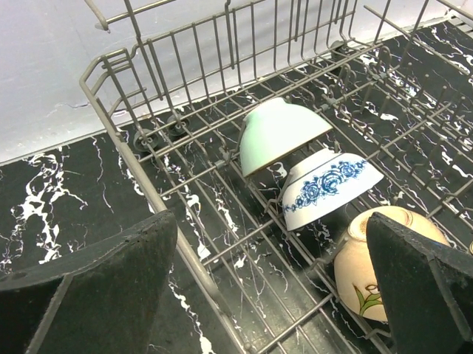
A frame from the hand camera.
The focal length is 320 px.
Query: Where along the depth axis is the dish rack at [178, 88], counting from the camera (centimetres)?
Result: 46.0
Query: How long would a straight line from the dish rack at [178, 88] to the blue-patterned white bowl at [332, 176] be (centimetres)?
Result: 28.2
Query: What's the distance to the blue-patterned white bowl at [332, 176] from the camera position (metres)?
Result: 0.302
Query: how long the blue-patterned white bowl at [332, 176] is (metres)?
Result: 0.094
